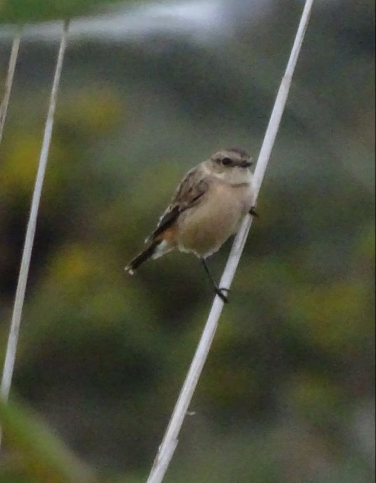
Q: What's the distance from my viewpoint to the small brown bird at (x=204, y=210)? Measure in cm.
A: 69.9 centimetres.
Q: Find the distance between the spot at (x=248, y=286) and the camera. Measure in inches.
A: 35.0 inches.
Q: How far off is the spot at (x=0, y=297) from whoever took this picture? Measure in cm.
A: 65.1 centimetres.
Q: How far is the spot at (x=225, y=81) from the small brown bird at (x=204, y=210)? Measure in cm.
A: 14.4 centimetres.
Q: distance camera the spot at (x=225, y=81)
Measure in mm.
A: 798 millimetres.
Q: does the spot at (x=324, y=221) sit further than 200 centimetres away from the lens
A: No.
